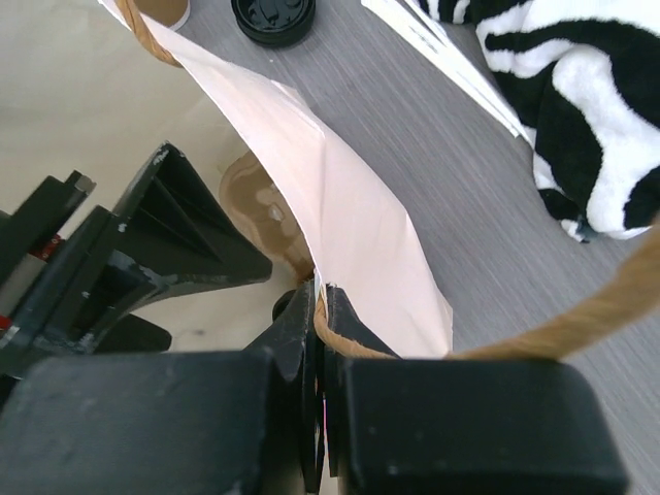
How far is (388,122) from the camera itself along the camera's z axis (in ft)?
1.437

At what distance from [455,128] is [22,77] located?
19.50 inches

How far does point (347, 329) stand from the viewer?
100 mm

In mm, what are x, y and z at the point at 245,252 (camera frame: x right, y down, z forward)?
(-42, 3, 200)

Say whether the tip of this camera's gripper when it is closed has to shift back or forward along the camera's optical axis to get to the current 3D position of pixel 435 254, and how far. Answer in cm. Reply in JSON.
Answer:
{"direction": "forward", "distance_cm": 26.9}

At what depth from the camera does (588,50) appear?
12.26 inches

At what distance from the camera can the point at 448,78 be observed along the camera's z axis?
43.6cm

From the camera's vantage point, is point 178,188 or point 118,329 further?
point 118,329

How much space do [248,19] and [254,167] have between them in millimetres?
203

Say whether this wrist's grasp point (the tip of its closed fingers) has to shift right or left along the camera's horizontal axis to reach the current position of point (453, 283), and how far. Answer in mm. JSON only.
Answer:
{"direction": "right", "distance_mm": 127}

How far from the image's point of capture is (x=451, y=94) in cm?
43.4

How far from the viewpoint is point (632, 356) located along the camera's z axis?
388 millimetres

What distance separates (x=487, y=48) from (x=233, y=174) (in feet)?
0.868

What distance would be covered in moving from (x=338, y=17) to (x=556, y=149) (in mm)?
277

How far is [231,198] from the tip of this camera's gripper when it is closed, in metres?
0.229

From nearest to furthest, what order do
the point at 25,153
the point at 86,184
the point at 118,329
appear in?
the point at 86,184 < the point at 118,329 < the point at 25,153

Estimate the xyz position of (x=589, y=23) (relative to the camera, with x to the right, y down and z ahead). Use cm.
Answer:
(19.3, -16.8, 29.9)

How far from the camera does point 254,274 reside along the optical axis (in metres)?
0.196

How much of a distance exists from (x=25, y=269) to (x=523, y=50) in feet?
1.254

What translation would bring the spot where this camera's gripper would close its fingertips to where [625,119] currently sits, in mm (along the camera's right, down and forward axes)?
(233, -118, 163)

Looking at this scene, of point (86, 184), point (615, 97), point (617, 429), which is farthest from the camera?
point (617, 429)

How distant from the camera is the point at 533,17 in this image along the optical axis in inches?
12.63

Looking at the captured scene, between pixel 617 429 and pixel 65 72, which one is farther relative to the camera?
pixel 65 72

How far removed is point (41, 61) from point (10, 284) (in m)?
0.463

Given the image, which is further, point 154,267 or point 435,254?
point 435,254

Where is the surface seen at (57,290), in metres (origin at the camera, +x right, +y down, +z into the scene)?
(-0.072, 0.011, 0.105)

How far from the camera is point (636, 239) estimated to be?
1.302 ft
